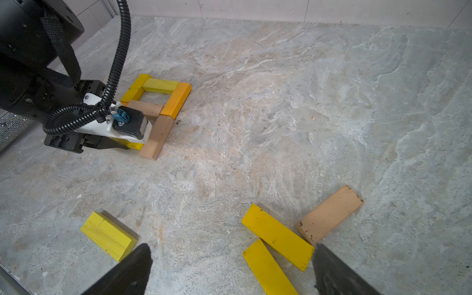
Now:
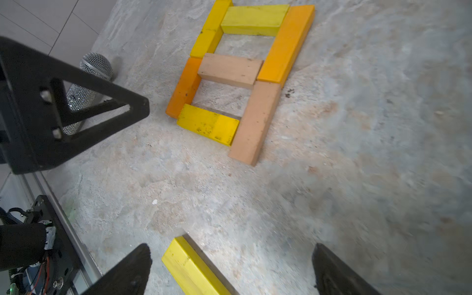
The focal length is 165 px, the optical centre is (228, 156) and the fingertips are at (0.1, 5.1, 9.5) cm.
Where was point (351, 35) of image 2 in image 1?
[206, 97]
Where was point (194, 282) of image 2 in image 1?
[106, 233]
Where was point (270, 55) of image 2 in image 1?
[168, 103]
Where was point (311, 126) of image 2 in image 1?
[187, 137]
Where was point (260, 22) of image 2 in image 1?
[164, 87]
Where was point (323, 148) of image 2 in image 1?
[192, 146]
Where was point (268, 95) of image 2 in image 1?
[165, 121]
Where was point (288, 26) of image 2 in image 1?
[178, 90]
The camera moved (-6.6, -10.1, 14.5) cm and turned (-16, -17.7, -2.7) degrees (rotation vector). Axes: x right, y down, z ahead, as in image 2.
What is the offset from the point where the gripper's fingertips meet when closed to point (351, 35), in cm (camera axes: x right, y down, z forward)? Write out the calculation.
Match in image 1: (206, 97)
Lens distortion: small
Without the rotation = (206, 97) rotated by (16, 17.7, 2.7) degrees = (263, 36)
Disparity in x = 263 - 351 = -88 px
Pixels from centre = 263 - 228 = 35 px
Depth = (focal length · move right - pixels from centre · move ahead) / disparity = (165 · (-6.6) - 35 · 14.5) / (-88) = (-1089 - 507.5) / (-88) = -1596.5 / (-88) = 18.1 cm
Right of the camera ≈ 13.4 cm
Down from the camera ≈ -12.4 cm
From the fingertips = (right, down, depth) - fingertips = (13.4, -12.4, 18.1) - (0.1, 5.1, 9.5) = (13.3, -17.5, 8.6) cm
Between the fingers? no
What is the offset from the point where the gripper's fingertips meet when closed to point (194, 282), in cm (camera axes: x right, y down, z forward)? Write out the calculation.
Match in image 1: (106, 233)
Lens distortion: small
Without the rotation = (106, 233) rotated by (16, 17.7, 2.7) degrees = (176, 172)
Disparity in y = 172 - 282 = -110 px
Pixels from centre = 172 - 156 = 16 px
Depth = (focal length · move down - pixels from centre · move ahead) / disparity = (165 · (-10.1) - 16 · 14.5) / (-110) = (-1666.5 - 232) / (-110) = -1898.5 / (-110) = 17.3 cm
Right of the camera ≈ -3.6 cm
Down from the camera ≈ 12.3 cm
From the fingertips = (right, down, depth) - fingertips = (-3.6, 12.3, 17.3) - (0.1, 5.1, 9.5) = (-3.7, 7.2, 7.8) cm
Between the fingers? no
